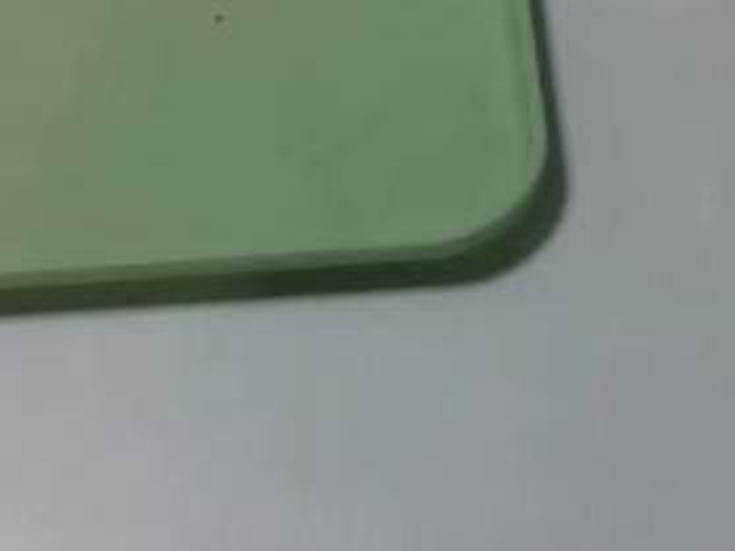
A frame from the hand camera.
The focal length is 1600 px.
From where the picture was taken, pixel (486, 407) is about 33.3cm away.
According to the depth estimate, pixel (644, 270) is 34.8cm from the camera.
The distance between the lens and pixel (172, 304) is 35.1cm.
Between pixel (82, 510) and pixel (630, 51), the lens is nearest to pixel (82, 510).
